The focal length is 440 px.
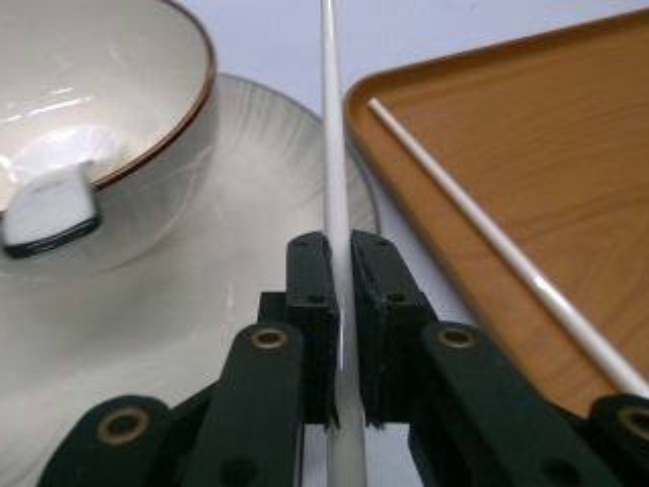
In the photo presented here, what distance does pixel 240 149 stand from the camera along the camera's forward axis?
0.20 m

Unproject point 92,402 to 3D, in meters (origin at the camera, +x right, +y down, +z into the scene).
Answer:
(-0.075, 0.051, 0.135)

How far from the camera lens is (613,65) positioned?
27.4 cm

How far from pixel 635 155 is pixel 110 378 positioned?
10.05 inches

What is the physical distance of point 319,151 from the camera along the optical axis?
18.3cm

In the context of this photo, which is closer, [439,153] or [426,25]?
[439,153]

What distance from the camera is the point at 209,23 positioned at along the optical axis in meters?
0.28

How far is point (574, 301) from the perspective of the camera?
0.17 m

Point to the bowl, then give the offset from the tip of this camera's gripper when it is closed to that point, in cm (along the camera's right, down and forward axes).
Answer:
[15,104], offset (-11.7, -6.0, 4.2)

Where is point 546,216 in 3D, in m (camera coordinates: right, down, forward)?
(0.096, -0.012, 0.199)

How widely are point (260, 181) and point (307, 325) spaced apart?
4.87 inches

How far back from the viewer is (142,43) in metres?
0.16

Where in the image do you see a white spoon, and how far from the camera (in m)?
(51, 210), 0.077 m

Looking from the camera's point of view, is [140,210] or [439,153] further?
[439,153]

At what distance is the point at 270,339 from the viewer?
0.238 ft

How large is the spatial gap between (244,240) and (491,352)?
0.402 feet

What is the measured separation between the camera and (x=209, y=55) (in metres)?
0.13

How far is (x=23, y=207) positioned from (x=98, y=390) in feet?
0.27

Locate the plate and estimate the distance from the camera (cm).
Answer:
(256, 143), 19.8 cm

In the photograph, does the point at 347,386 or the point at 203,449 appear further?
the point at 347,386
